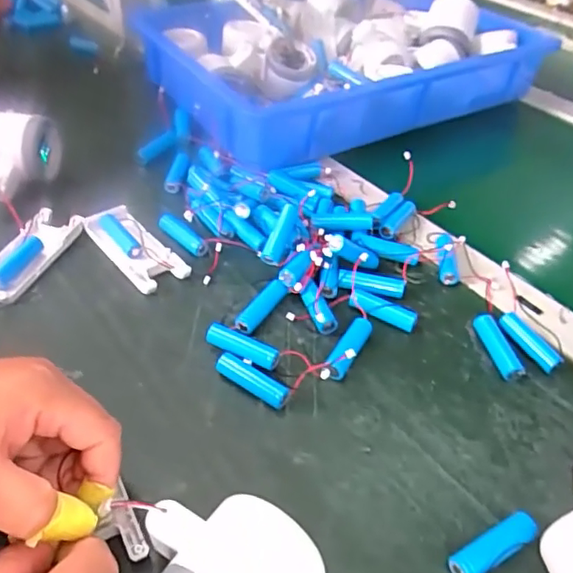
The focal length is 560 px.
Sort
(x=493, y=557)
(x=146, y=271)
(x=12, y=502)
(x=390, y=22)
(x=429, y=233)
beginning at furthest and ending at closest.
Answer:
(x=390, y=22) → (x=429, y=233) → (x=146, y=271) → (x=493, y=557) → (x=12, y=502)

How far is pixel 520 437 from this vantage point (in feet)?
1.138

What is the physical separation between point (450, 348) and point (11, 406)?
0.923 ft

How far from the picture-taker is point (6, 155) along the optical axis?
48.4cm

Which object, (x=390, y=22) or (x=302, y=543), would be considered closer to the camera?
(x=302, y=543)

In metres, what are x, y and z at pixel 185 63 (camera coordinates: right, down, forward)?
(-0.100, -0.219, 0.553)

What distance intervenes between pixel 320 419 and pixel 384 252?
15.9 cm

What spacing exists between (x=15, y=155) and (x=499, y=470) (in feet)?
1.461

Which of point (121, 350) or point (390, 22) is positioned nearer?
point (121, 350)

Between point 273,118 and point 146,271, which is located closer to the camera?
point 146,271

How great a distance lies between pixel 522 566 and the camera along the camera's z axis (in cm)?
28.6

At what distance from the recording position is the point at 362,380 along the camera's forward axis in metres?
0.374

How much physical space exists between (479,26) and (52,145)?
493 millimetres

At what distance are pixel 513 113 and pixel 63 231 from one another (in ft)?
1.724

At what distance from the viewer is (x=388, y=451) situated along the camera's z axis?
0.335 m

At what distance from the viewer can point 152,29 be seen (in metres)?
0.593

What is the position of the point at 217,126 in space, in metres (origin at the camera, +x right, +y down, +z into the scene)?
(-0.071, -0.165, 0.579)

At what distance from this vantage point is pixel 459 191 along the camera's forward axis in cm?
66.7

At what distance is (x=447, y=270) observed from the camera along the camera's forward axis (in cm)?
44.2

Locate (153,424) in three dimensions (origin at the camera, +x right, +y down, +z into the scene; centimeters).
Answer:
(-8.1, 8.4, 34.3)

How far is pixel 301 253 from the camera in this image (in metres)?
0.418

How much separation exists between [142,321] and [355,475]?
18.2 centimetres

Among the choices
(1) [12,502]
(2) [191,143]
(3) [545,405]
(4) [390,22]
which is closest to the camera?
(1) [12,502]
